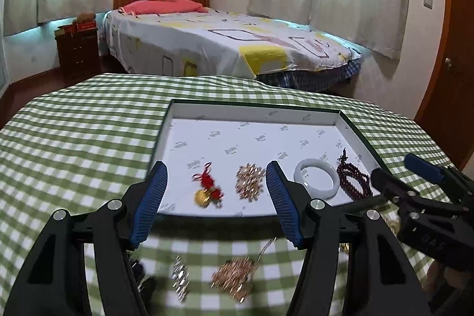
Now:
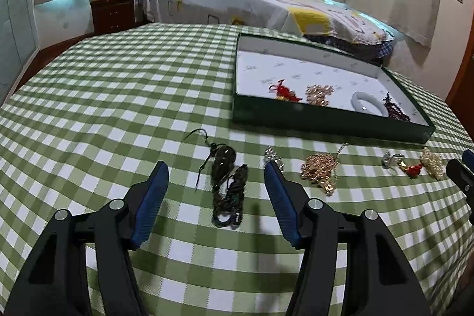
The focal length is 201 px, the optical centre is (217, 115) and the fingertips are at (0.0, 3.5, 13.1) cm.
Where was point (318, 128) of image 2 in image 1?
[241, 224]
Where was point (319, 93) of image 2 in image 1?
[248, 180]
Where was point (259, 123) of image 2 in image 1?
[173, 226]
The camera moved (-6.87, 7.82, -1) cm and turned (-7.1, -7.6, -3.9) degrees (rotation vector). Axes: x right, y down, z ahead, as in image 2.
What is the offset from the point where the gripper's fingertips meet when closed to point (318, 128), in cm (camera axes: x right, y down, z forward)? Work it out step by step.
Match in image 1: (241, 224)
Lens distortion: too large to triangulate
Depth by eye: about 19.5 cm
Right of the camera: about 10.7 cm
Down from the camera: about 1.4 cm
From the fingertips = (right, down, depth) - fingertips = (10.7, 1.4, 19.5) - (0.0, 3.5, 13.1) = (10.7, -2.1, 6.4) cm
Between the fingers? no
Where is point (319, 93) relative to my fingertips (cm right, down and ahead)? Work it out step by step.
Match in image 1: (248, 180)
Lens distortion: large, but it mostly cancels out here
Corrected for the turn = (248, 180) rotated by (7.1, 7.6, 3.9) degrees = (271, 158)
Shift in y = 158 - 93 = 65 px
Pixels from centre = 158 - 115 = 43 px
Depth = (focal length * move down - pixels from centre * move ahead) / shift = (201 * 7.82 - 43 * (-1)) / 65 = (1571.82 - (-43)) / 65 = 1614.82 / 65 = 24.8 cm
Right of the camera: about 13.9 cm
Down from the camera: about -2.9 cm
From the fingertips = (right, down, depth) - fingertips = (13.9, -2.9, 24.8) - (0.0, 3.5, 13.1) = (13.9, -6.4, 11.7) cm
Between the fingers? no
